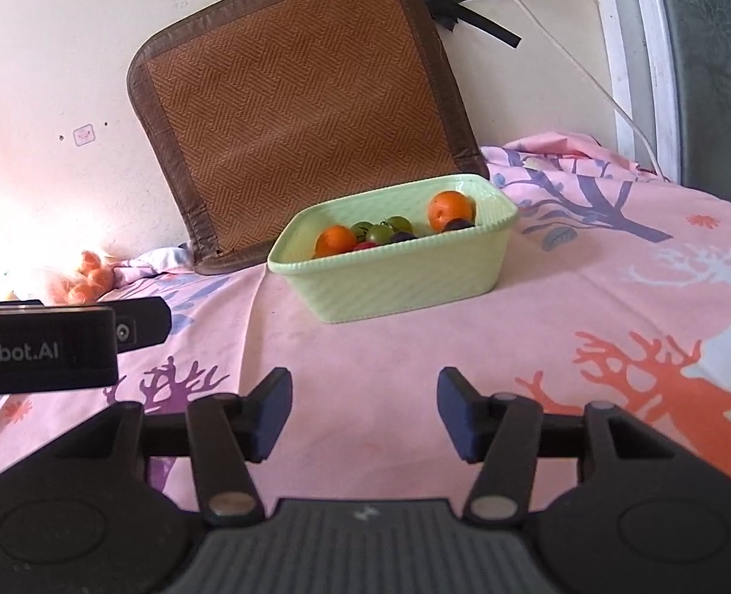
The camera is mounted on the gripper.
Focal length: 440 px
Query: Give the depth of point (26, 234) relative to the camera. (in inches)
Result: Roughly 20.7in.
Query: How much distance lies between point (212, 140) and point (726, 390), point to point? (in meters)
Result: My estimate is 0.552m.
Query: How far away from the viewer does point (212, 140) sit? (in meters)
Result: 0.500m, roughly.
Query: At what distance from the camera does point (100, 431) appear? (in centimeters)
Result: The camera is 7.4cm from point (100, 431).
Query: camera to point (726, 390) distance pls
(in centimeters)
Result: 15.7cm, roughly.
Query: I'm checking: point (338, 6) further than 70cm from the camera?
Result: No.
